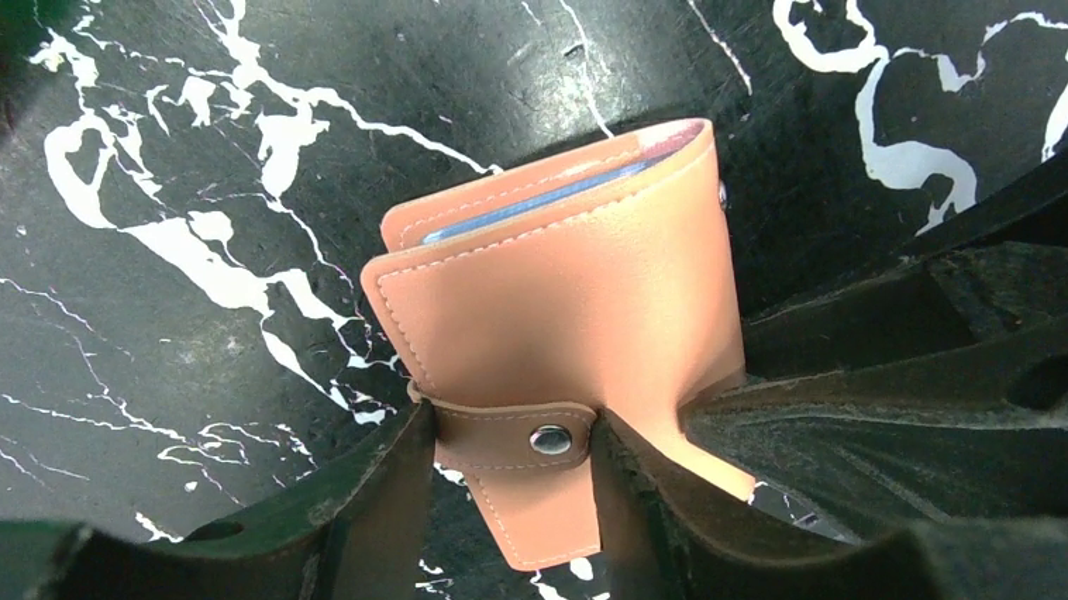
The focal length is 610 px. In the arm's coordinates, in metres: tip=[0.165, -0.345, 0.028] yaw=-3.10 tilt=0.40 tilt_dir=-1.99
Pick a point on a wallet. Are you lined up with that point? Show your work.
Wallet: pixel (553, 295)
Spot straight below the gripper: (509, 416)
Error right in the image ≈ 0.007 m
Error up in the image ≈ 0.036 m
Image right, in the arm's axes = (cos(yaw), sin(yaw)) = (cos(-3.10), sin(-3.10)) = (-0.999, -0.042)
Image up, in the arm's axes = (-sin(yaw), cos(yaw)) = (0.042, -0.999)
Move = error right · image right + error up · image up = 0.007 · (-0.999, -0.042) + 0.036 · (0.042, -0.999) = (-0.005, -0.036) m
Target = tip + move = (0.165, -0.345) + (-0.005, -0.036) = (0.160, -0.381) m
Distance to move = √((-0.005)² + (-0.036)²) = 0.036 m
Lined up (within 0.02 m)? 0.036 ≥ 0.02, so no
